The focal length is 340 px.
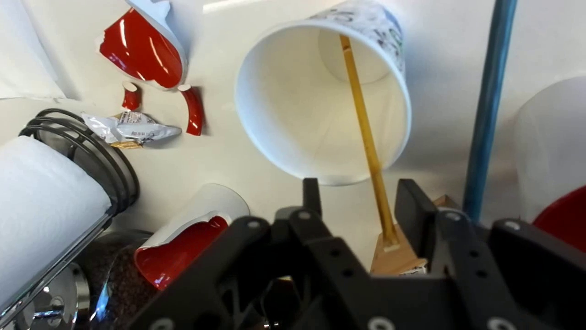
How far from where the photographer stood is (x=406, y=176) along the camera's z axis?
30.6cm

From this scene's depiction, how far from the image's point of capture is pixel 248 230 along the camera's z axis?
11.4cm

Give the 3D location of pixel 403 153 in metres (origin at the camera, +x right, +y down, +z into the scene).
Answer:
(0.095, -0.012, 0.294)

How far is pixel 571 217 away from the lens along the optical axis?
16.5cm

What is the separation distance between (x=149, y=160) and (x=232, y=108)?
0.163 metres

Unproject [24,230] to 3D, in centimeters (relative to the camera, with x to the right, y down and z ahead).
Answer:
(-28.0, 6.6, 34.8)

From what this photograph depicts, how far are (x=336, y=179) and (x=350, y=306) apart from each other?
11.6cm

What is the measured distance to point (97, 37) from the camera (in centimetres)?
30.6

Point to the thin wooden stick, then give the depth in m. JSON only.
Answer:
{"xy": [363, 124], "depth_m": 0.181}

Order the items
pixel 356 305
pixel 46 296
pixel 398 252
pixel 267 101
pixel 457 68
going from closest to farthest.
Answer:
pixel 356 305, pixel 267 101, pixel 457 68, pixel 398 252, pixel 46 296

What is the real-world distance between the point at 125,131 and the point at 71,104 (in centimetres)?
12.8

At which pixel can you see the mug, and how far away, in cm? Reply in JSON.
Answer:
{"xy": [551, 142], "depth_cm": 18.6}

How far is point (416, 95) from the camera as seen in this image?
259 mm

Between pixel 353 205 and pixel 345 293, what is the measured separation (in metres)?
0.275

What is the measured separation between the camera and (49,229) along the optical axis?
368mm

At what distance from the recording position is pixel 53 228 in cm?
37.1

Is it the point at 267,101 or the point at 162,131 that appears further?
the point at 162,131

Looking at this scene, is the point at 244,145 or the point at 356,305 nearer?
the point at 356,305

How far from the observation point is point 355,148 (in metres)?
0.197

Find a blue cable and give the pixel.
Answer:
(487, 105)
